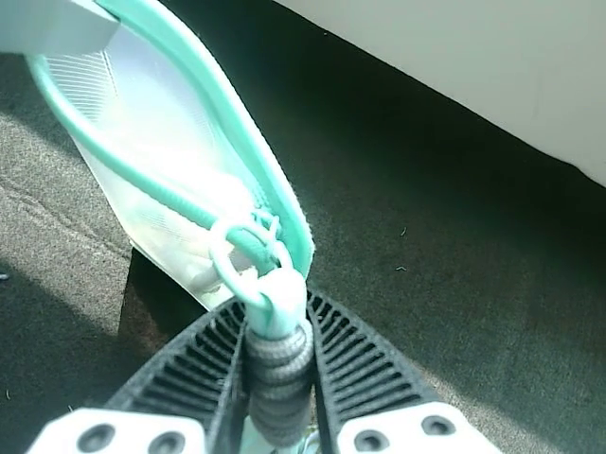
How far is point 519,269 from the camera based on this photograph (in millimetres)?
358

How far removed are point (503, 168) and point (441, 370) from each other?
19.5 cm

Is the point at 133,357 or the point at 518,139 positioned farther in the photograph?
the point at 518,139

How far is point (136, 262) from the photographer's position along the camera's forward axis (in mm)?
308

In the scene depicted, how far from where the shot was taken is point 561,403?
320 mm

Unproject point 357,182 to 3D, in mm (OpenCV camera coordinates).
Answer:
(37, -39, 363)

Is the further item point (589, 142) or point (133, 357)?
point (589, 142)

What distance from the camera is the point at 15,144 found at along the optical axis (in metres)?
0.324

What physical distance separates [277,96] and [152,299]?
203 mm

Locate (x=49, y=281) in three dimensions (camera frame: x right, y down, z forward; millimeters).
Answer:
(-181, 37, 293)

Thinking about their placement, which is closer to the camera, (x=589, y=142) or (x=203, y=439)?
(x=203, y=439)

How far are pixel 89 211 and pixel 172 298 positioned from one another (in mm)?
91

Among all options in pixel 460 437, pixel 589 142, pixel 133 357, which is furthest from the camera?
pixel 589 142

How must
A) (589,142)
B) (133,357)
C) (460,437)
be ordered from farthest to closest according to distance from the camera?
(589,142)
(133,357)
(460,437)

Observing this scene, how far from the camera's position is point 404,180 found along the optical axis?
0.372 meters

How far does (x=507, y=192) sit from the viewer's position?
385mm

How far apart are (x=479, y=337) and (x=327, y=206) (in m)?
0.156

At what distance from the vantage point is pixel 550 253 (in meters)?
0.369

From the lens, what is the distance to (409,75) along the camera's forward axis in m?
0.418

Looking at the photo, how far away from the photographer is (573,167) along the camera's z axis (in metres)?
0.408

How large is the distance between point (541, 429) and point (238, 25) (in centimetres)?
42.5

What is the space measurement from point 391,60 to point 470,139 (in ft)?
0.354

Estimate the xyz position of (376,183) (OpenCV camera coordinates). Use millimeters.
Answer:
(53, -38, 366)
